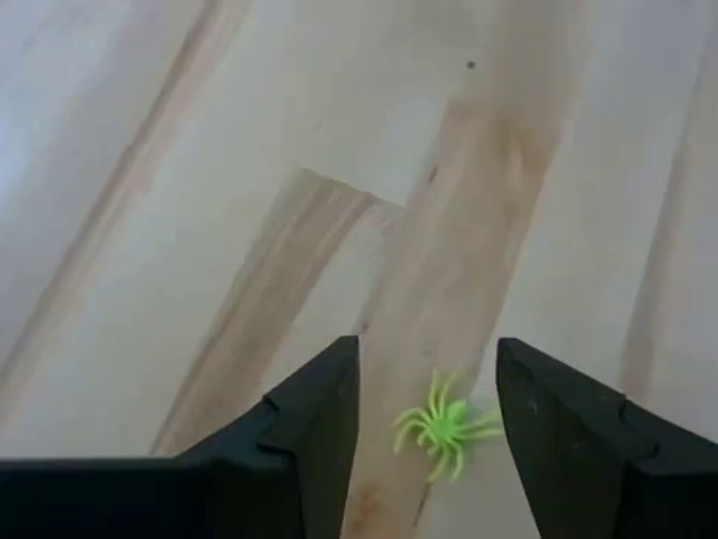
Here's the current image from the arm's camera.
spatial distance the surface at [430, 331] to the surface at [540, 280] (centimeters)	4.3
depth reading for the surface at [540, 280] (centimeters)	16.5
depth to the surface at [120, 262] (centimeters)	16.8
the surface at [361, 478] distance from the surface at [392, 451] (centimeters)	1.3
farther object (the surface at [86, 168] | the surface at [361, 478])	surface at [86, 168]
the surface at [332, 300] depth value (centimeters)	16.4
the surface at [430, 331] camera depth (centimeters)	16.1
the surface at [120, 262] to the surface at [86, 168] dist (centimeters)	3.8
